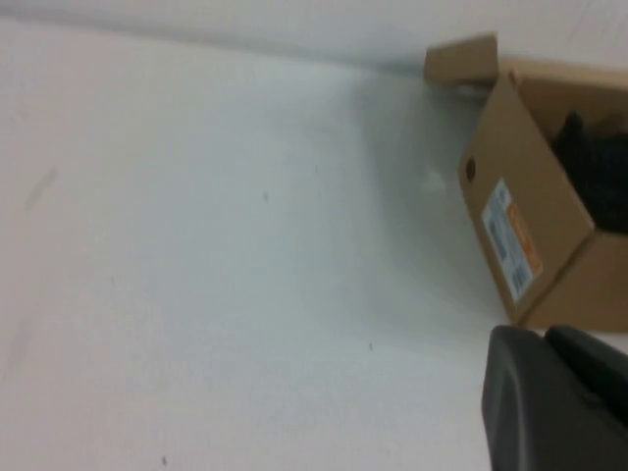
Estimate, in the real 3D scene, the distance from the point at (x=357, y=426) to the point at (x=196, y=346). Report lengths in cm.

Around 13.1 cm.

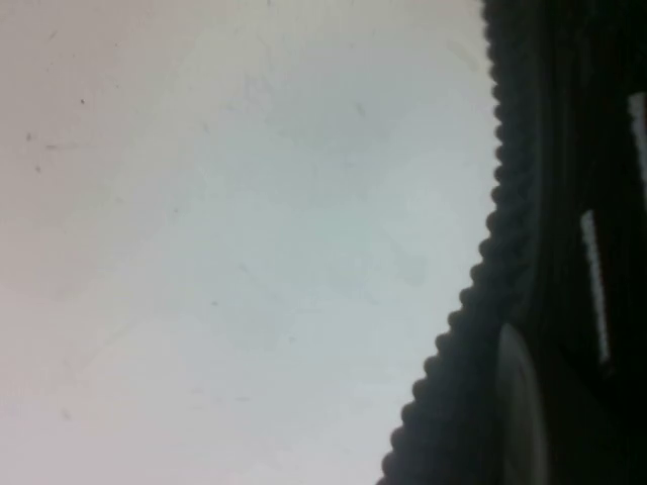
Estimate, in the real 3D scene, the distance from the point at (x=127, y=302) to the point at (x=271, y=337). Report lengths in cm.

Around 8.0 cm.

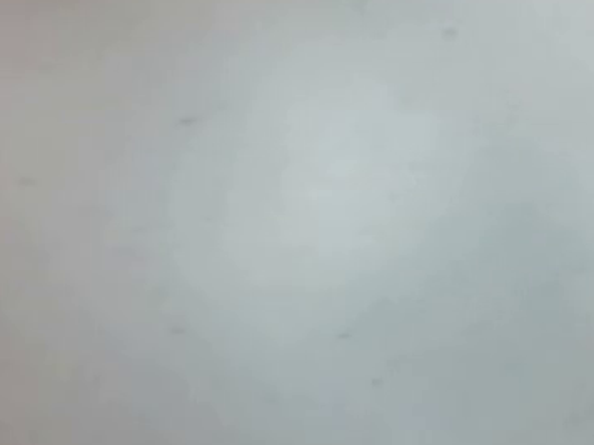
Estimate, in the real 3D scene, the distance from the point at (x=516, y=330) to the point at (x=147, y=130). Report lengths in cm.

Around 19.6 cm.

